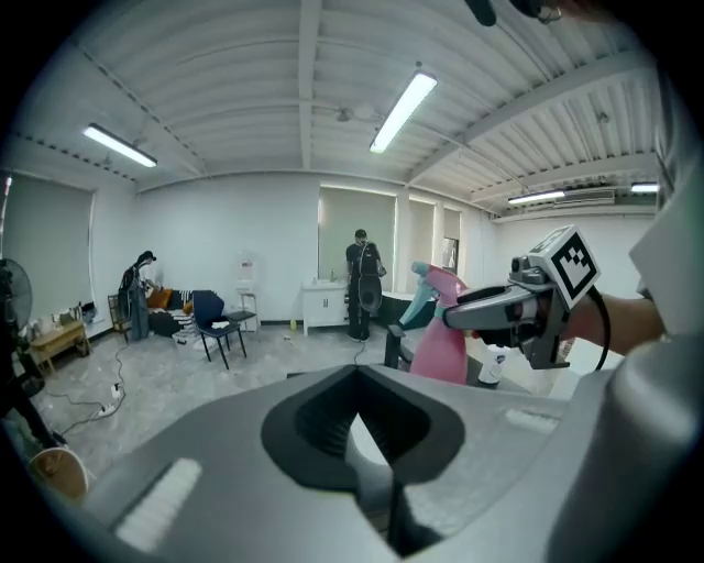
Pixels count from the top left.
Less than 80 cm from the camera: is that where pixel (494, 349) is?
Yes

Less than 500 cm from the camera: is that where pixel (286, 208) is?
Yes

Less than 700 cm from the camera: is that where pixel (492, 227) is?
Yes

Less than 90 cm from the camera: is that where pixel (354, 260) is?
No

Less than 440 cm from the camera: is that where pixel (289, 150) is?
Yes

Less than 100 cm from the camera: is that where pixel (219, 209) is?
No

